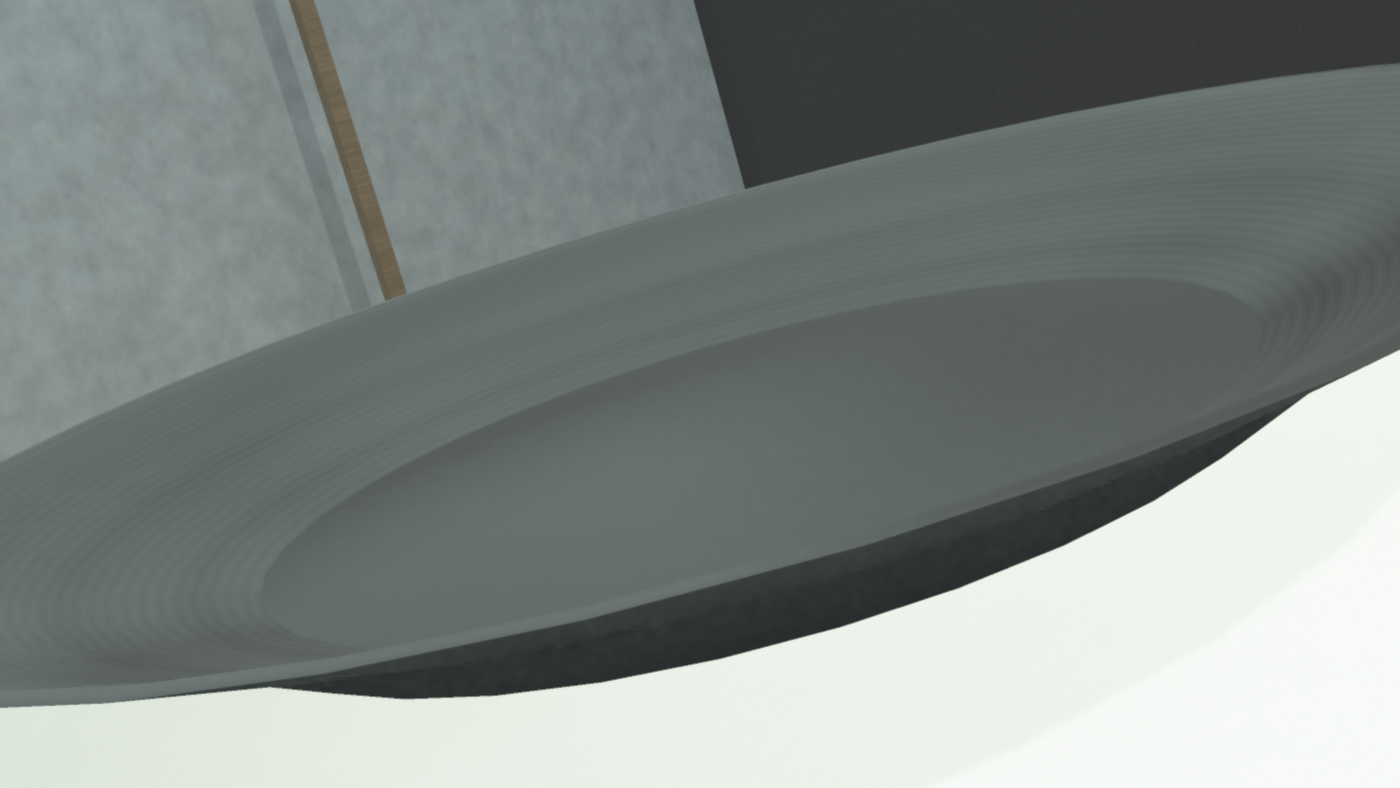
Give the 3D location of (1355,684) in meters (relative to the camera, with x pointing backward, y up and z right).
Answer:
(-0.131, -0.021, 0.047)

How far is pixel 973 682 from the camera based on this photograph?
150 mm

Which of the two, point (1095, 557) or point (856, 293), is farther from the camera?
point (856, 293)

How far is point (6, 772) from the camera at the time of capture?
0.197 meters

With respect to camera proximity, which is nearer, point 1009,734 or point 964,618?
point 1009,734

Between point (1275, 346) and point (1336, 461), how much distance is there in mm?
29

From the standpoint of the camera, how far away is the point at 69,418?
3.160 m

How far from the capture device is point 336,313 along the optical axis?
3601mm

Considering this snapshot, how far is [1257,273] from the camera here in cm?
23.5

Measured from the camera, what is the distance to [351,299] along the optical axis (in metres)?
3.631

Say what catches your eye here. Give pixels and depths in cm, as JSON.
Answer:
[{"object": "plate", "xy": [720, 413], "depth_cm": 24.9}]

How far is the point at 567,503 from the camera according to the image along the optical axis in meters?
0.225

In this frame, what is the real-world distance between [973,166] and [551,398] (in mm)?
83

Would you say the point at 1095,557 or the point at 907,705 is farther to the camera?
the point at 1095,557

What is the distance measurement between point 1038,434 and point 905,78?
4068mm

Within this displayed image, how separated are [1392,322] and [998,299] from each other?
10.1 centimetres

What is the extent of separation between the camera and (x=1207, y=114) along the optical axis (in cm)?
28.8

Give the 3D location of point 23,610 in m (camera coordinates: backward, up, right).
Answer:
(-0.208, -0.024, -0.076)
